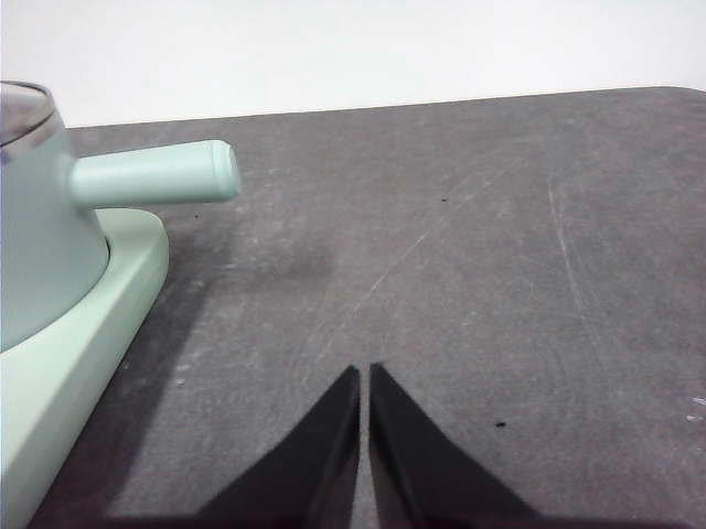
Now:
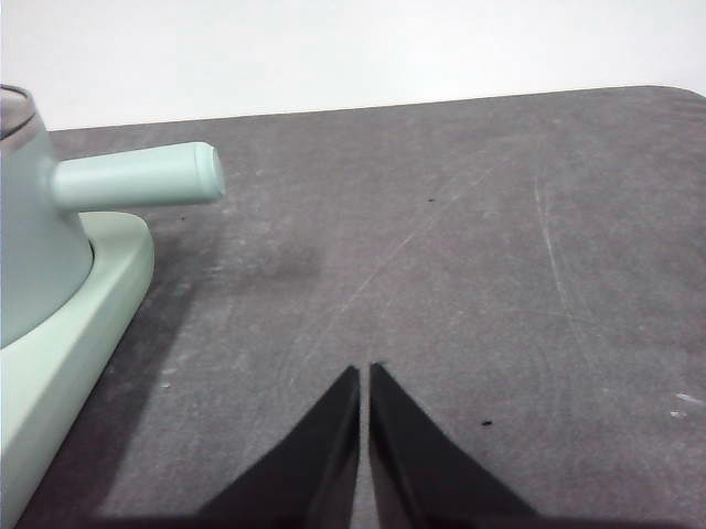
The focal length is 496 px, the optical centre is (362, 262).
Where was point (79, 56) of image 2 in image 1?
[95, 55]
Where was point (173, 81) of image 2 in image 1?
[187, 79]
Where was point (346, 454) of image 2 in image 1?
on the gripper
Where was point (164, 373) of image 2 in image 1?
[179, 369]
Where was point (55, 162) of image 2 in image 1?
[73, 159]
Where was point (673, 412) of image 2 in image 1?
[689, 416]
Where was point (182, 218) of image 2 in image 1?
[196, 216]
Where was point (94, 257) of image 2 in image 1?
[110, 254]
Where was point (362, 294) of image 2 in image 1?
[375, 294]
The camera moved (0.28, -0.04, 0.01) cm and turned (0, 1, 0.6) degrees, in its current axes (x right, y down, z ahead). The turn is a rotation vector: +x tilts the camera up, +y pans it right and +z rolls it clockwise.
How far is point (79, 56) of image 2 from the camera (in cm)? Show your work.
In image 1: (95, 55)
Lens distortion: small
Without the rotation = (95, 55) rotated by (0, -1, -0.6) degrees = (82, 56)
Shift in x = 82 - 79 = 3 px, too small to triangulate
Depth ≈ 66.5 cm
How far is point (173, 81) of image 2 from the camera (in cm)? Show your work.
In image 1: (187, 79)
Lens distortion: small
Without the rotation = (187, 79) rotated by (0, -1, -0.6) degrees = (175, 80)
Shift in x = 175 - 173 = 2 px, too small to triangulate
Depth ≈ 68.5 cm
